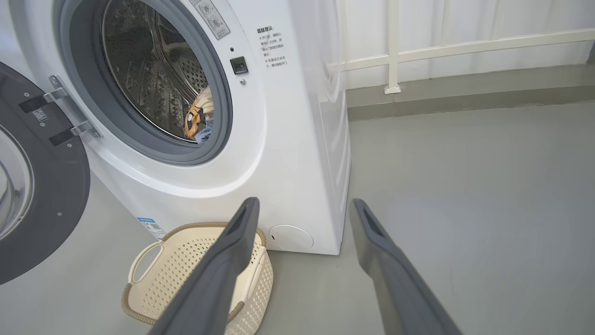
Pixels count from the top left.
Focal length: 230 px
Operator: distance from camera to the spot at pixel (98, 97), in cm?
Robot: It's roughly 42.2cm from the lens.
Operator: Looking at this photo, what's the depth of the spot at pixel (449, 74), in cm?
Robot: Looks like 94.2cm.
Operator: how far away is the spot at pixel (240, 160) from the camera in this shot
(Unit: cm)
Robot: Estimated at 41.4cm.
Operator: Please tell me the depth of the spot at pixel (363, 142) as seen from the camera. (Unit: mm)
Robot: Roughly 856mm.
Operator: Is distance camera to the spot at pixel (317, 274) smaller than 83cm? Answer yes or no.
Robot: Yes
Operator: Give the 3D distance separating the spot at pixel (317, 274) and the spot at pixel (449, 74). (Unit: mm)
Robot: Somewhere around 978mm.
